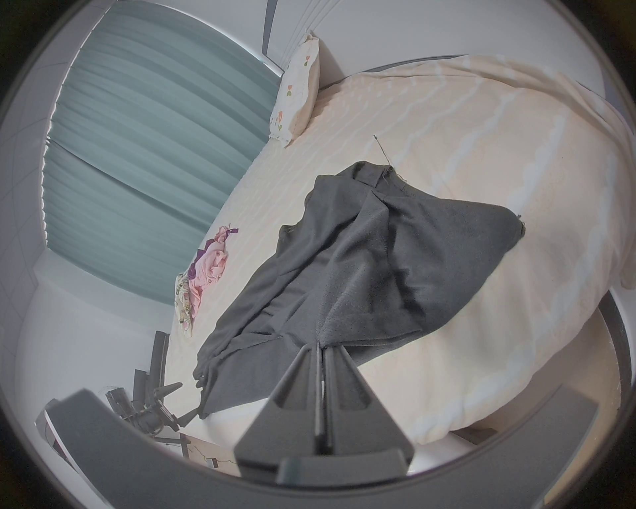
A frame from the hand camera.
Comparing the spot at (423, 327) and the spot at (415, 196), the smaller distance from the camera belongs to the spot at (423, 327).
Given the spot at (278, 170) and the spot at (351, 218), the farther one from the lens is the spot at (278, 170).
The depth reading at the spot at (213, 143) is 118.3 centimetres.
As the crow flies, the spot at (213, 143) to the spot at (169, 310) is 239.6 centimetres.
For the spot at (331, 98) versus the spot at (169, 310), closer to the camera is the spot at (331, 98).
